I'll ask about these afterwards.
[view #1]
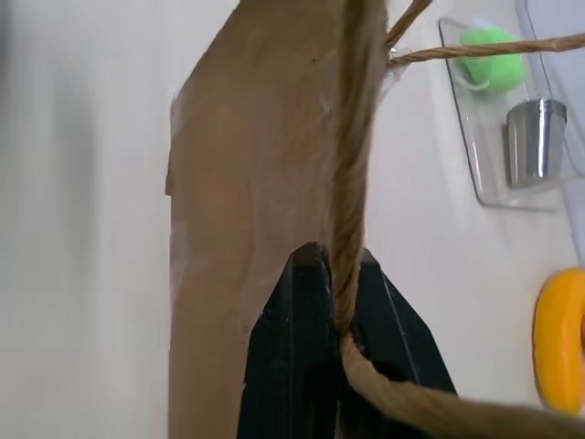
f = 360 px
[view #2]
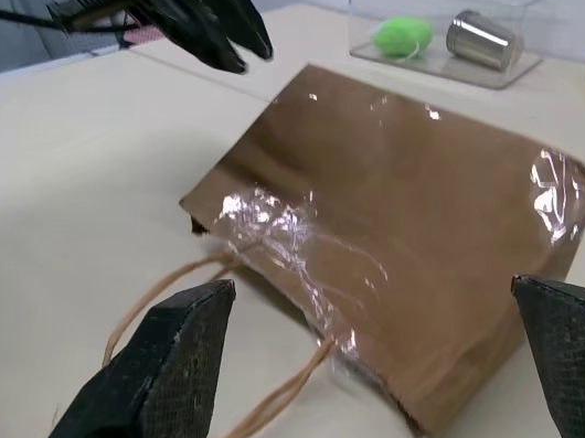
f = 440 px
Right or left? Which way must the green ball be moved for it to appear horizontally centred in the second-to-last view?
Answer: left
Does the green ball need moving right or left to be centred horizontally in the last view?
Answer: left
